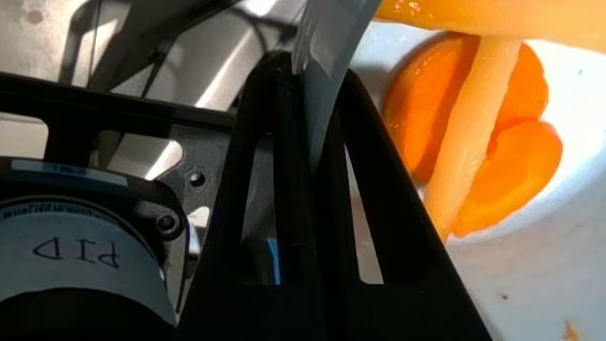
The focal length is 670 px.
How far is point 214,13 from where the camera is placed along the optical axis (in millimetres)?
647

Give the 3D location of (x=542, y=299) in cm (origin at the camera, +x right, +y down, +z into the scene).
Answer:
(7.1, 3.8, 21.0)

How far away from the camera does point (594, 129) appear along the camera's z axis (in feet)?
0.70

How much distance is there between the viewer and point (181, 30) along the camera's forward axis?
2.171 feet

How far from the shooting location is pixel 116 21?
845 millimetres

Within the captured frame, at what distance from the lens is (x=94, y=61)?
0.86 meters

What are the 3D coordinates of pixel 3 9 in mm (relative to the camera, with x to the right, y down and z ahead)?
(-374, -199, 793)

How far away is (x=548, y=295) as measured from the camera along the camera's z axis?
210 millimetres

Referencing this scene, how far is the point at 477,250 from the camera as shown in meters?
0.22

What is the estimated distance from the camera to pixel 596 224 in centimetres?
21.6

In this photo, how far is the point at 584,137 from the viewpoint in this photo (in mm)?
215

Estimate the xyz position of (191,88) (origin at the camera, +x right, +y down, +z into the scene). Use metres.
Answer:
(-0.113, -0.082, 0.663)
